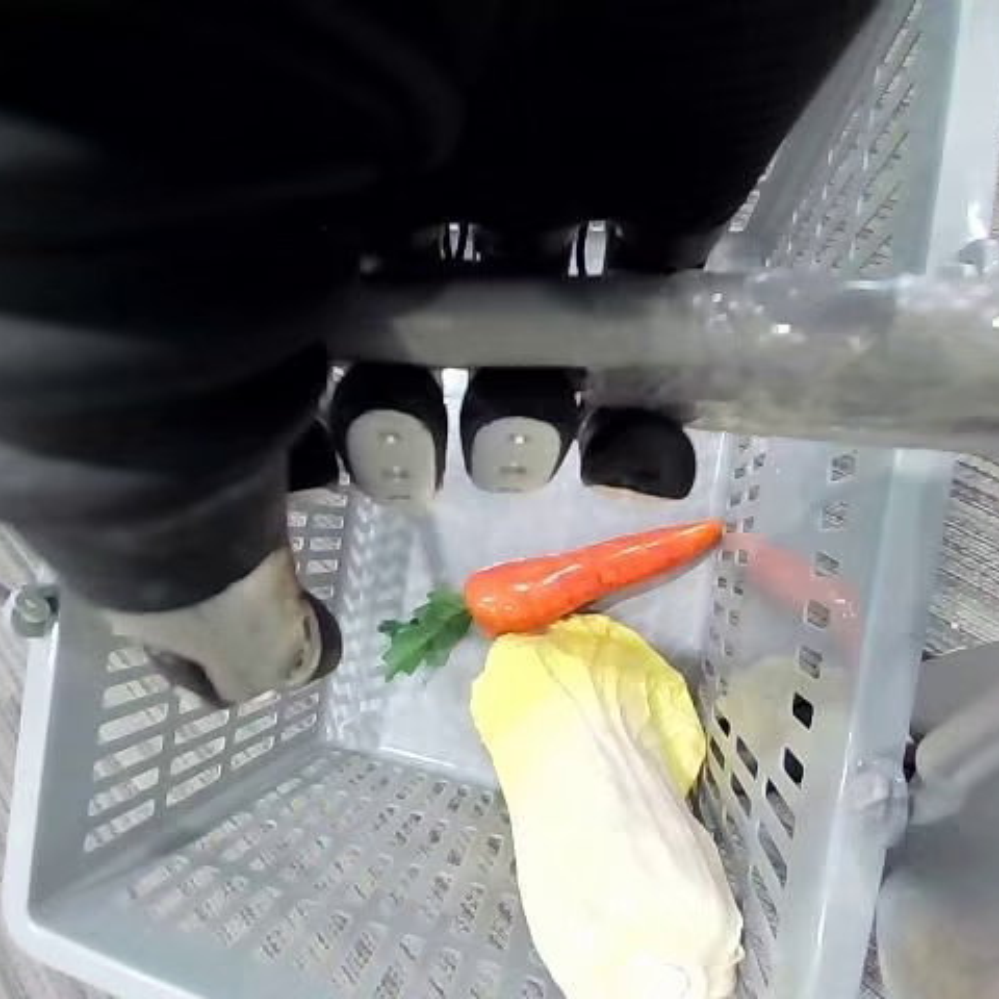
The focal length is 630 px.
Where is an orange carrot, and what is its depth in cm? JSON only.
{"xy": [525, 594], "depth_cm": 31.8}
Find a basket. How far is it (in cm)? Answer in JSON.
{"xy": [304, 843], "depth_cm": 30.0}
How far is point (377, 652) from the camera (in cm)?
39.2
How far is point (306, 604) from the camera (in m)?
0.098
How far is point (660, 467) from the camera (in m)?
0.099
